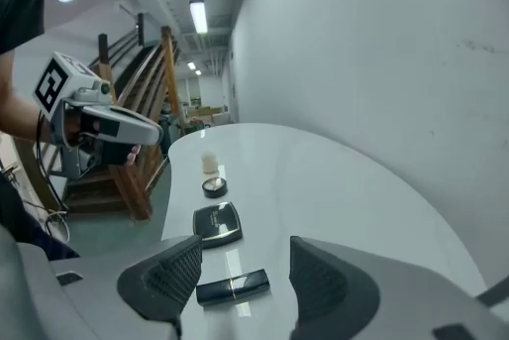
Input: Tell me: the square compact at x=219, y=222 or the lipstick tube at x=234, y=285, which is nearer the camera? Answer in a sentence.
Output: Looking at the square compact at x=219, y=222 and the lipstick tube at x=234, y=285, what sits nearer the lens is the lipstick tube.
Input: Would you mind estimating how wide the square compact at x=219, y=222 is? Answer in a sentence.
Output: Side to side, the width of the square compact at x=219, y=222 is about 6.7 centimeters.
